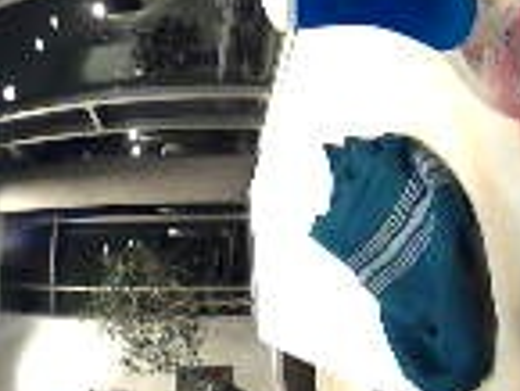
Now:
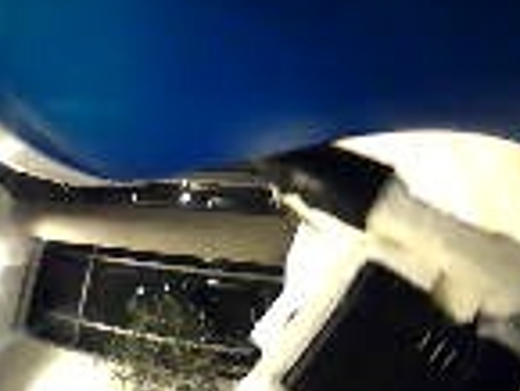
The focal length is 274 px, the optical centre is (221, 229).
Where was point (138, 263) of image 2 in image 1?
[100, 220]
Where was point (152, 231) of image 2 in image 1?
[108, 185]
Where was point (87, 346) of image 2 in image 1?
[65, 310]
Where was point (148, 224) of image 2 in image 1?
[103, 179]
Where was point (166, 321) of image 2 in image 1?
[140, 270]
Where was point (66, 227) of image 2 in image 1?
[22, 196]
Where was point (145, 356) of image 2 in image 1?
[125, 307]
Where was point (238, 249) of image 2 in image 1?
[196, 191]
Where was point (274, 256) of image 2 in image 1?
[234, 193]
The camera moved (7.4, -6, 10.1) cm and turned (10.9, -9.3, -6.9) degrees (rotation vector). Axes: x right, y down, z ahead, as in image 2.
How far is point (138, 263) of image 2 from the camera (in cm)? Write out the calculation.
Same point in image 1: (100, 220)
Lens distortion: too large to triangulate
Estimated depth ~ 358.0 cm
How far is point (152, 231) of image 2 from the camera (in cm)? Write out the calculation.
Same point in image 1: (108, 185)
Lens distortion: small
With the camera's turn undone = (108, 185) rotated by (-10.9, 9.3, 6.9) degrees = (161, 229)
Parallax in x = 161 - 152 = 9 px, too small to triangulate
Estimated depth ~ 298.1 cm
